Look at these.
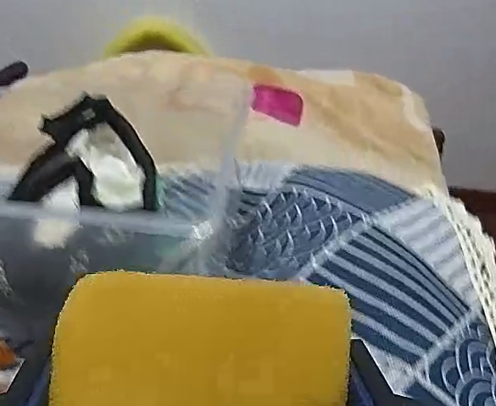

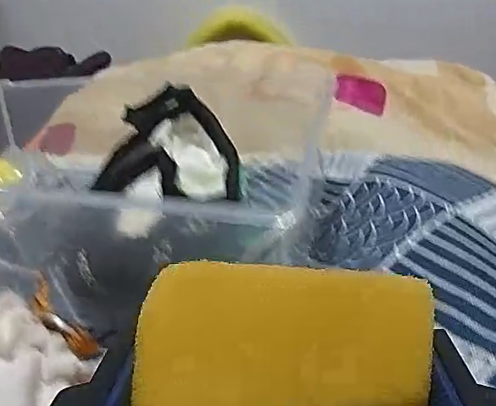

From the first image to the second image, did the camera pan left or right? left
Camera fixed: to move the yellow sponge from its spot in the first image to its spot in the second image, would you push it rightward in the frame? yes
